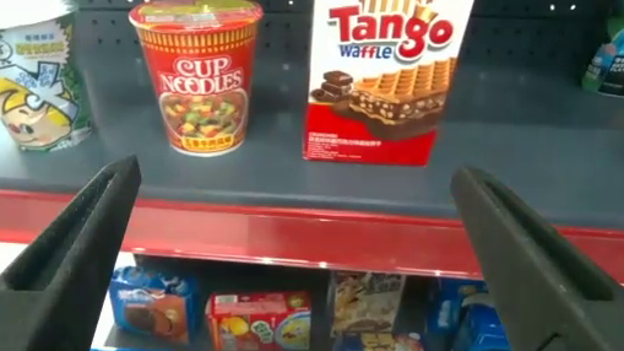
Operator: Which direction, left or right as seen in the image, should the red noodle cup be nudged to get it closer to the red shelf lip?
Robot: right
Operator: Should a planner that only sees the right half of the picture be able to grasp the red noodle cup?
Robot: no
Operator: A scan reads the image's pixels row by row starting from the bottom. Which does it reach first, the red noodle cup or the red shelf lip?
Robot: the red shelf lip
